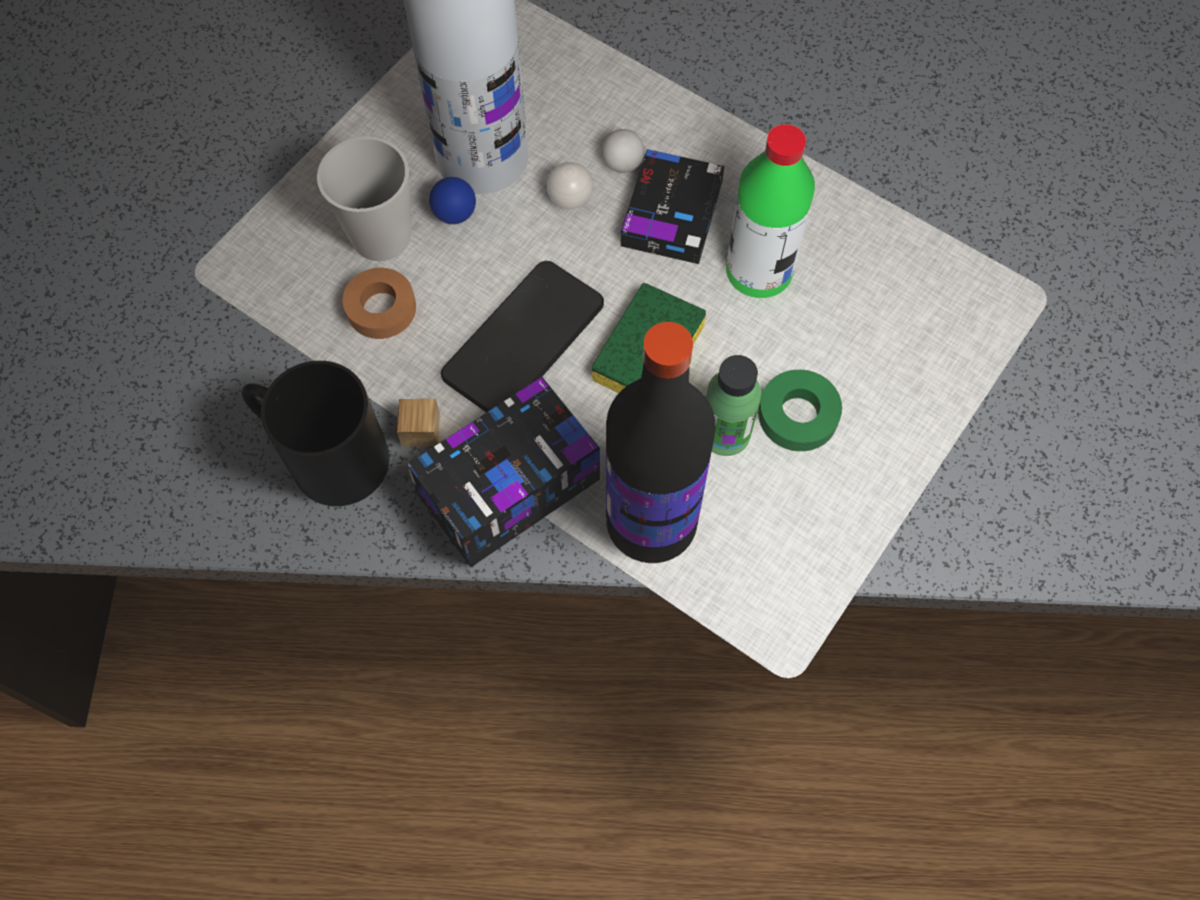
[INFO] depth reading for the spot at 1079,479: 103.9 cm
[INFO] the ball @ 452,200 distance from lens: 111.0 cm
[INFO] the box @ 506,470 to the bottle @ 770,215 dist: 29.5 cm
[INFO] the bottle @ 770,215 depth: 99.7 cm
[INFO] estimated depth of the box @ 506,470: 97.2 cm
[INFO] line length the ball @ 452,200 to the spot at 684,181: 21.2 cm
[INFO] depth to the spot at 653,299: 108.2 cm
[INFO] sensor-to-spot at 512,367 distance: 107.5 cm
